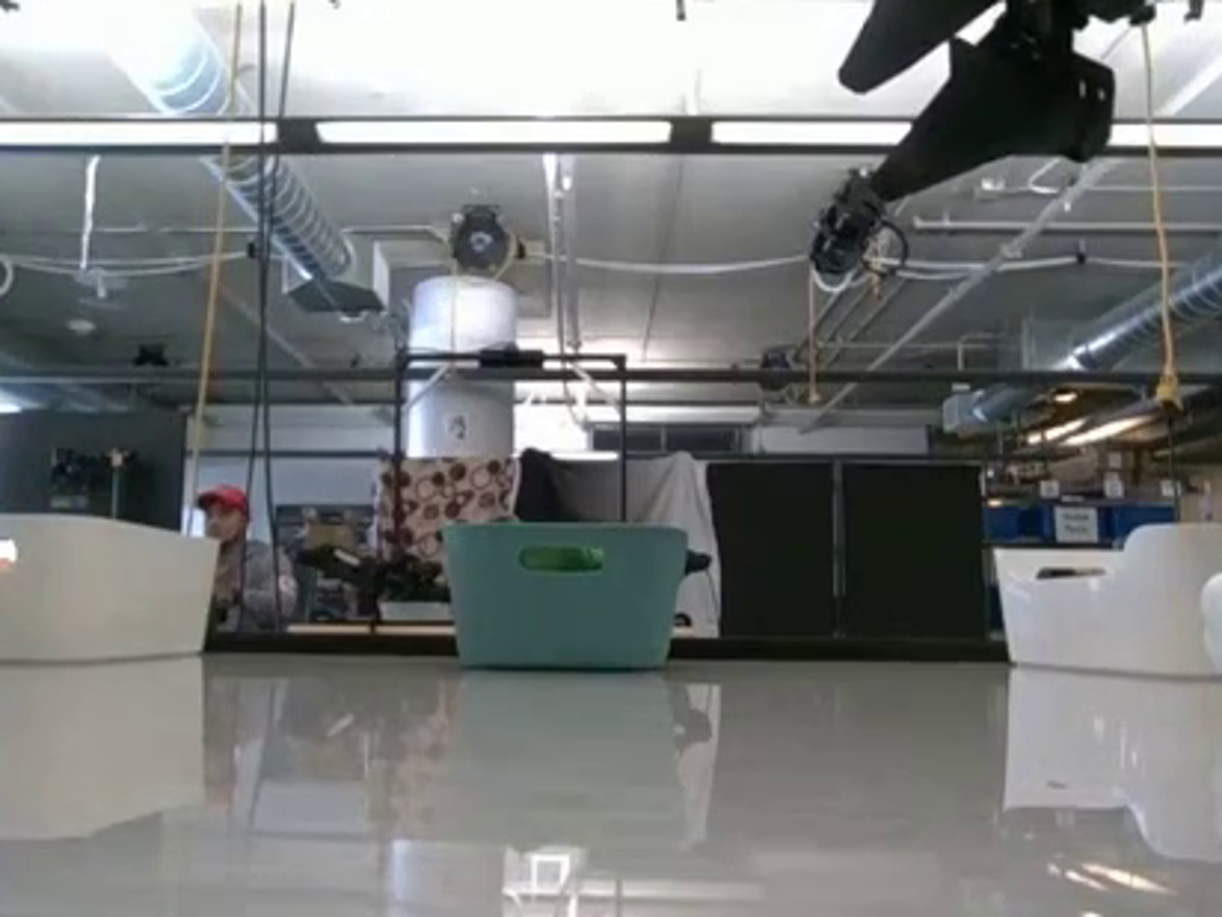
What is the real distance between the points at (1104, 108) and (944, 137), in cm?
6.3
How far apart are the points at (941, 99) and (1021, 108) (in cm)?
2.9
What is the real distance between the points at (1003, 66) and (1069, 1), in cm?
3.5
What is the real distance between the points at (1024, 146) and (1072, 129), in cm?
1.9
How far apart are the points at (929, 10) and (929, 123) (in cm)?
7.6
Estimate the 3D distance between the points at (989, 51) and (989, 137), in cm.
4.5
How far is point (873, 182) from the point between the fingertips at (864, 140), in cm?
3.0
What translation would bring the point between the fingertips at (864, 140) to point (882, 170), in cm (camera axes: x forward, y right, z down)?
2.7, 1.5, 0.1
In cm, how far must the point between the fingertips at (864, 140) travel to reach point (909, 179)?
3.2
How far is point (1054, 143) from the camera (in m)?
0.367
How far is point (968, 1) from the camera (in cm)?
29.1
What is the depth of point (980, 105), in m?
0.362
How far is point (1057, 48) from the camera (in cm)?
36.7
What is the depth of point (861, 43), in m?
0.307
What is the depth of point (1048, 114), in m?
0.352
